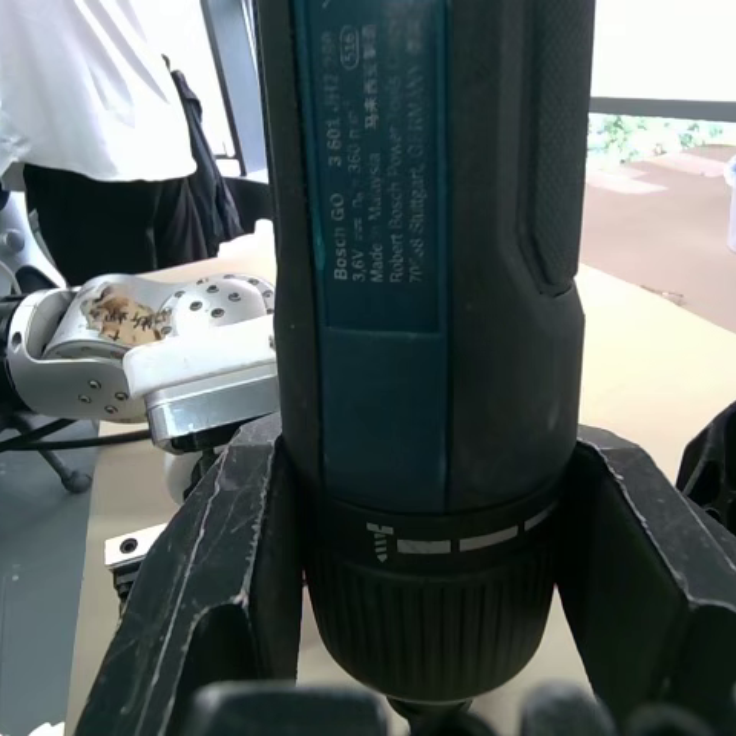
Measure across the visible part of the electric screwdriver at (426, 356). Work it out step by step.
Physical size ≈ 3.5 cm
Opposite edges: (278, 356), (581, 356)
Size in the image = 581 − 278 = 303 px
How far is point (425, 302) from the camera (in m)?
0.061
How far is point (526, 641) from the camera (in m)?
0.083
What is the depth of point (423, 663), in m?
0.078
